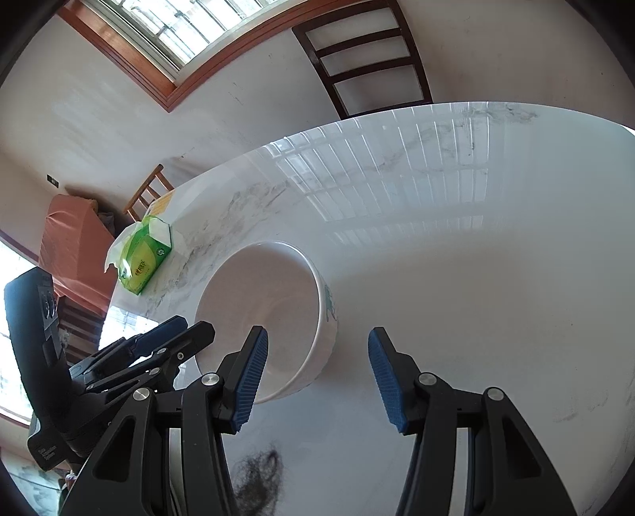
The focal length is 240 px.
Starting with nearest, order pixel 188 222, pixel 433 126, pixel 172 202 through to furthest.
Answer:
pixel 433 126 → pixel 188 222 → pixel 172 202

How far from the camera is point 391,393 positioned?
79mm

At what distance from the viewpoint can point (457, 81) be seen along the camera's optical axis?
0.553 m

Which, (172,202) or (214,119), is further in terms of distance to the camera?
(214,119)

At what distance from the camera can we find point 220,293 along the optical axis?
0.192m

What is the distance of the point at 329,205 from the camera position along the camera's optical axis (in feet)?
0.821

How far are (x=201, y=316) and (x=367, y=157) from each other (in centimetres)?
23.7

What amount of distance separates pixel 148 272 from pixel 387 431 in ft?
1.500

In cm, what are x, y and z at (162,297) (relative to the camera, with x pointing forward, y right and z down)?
(34.8, -25.7, 4.6)

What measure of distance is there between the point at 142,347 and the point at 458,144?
36.1 cm

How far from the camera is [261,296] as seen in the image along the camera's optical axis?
0.686 ft

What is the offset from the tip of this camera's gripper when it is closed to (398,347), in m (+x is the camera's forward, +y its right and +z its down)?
(0.032, 0.057, 0.019)

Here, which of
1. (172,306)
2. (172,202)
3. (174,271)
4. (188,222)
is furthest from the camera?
(172,202)

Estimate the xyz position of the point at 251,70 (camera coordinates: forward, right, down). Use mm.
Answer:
(660, -243, -744)

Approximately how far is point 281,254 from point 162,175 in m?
1.408

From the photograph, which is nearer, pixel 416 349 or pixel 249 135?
pixel 416 349

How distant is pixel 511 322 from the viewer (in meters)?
0.126

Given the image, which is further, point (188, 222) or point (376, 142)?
point (188, 222)

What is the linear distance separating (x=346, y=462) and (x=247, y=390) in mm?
122

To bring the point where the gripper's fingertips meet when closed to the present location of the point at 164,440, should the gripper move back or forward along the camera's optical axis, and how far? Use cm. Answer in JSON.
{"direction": "back", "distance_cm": 7.1}

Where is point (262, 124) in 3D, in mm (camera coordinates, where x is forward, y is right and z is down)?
(909, -235, -630)

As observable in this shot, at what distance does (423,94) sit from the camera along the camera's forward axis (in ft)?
2.051

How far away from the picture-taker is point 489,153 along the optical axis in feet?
0.596

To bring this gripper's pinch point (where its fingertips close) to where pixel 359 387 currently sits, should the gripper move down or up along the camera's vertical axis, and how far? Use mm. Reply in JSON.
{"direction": "down", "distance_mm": 49}

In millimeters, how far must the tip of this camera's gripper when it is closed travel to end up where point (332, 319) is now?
16

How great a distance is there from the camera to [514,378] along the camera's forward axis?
0.110 metres
